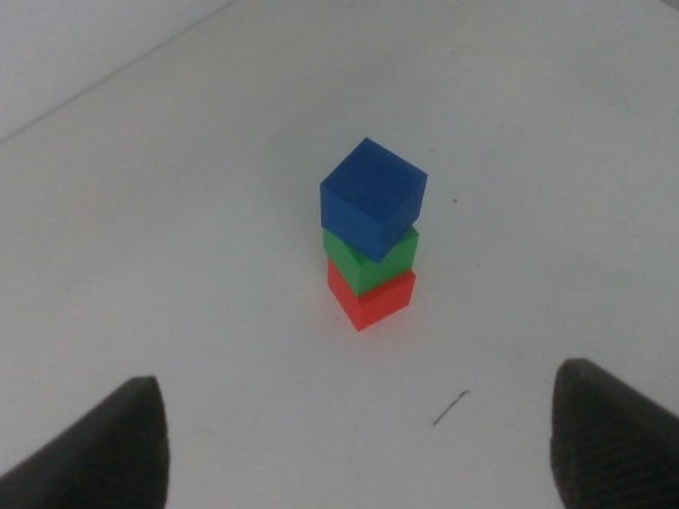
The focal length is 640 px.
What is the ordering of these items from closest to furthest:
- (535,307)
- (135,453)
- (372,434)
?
(135,453), (372,434), (535,307)

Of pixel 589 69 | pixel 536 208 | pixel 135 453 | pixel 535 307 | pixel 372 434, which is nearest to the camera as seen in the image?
pixel 135 453

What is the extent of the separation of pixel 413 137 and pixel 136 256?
0.286 m

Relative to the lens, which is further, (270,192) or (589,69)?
(589,69)

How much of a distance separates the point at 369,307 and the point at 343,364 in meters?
0.059

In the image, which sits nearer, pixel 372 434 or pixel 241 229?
pixel 372 434

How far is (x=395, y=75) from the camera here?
68.6 centimetres

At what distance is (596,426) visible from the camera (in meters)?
0.100

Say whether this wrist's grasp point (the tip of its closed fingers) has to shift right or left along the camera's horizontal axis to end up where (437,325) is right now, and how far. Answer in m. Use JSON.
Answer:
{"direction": "right", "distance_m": 0.074}

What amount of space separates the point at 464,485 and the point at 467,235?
214 mm

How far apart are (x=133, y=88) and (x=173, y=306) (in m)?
0.273

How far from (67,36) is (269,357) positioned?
34.4 centimetres

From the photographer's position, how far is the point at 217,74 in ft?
2.281

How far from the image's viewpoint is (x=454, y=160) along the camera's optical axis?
0.613 m

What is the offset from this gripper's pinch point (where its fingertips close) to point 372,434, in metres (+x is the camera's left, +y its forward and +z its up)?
(-0.020, 0.351, -0.101)

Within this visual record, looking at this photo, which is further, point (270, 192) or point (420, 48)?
point (420, 48)

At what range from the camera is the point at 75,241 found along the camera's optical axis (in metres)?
0.578

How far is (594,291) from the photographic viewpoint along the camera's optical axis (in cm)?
52.8

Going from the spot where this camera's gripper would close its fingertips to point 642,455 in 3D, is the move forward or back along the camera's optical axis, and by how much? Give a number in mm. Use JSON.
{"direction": "back", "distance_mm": 32}

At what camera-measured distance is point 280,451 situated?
46.6 centimetres

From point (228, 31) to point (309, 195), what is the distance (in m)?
0.254

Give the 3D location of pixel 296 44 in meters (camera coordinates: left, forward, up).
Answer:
(0.048, 0.719, 0.235)

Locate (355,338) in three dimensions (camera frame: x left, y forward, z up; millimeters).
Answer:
(-13, 511, -67)

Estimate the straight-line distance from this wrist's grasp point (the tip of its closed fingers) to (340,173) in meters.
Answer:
0.294

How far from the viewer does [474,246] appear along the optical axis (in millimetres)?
557

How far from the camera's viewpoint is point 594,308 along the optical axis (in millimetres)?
519

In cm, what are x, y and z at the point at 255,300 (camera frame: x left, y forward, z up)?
(7.0, 53.7, -3.9)
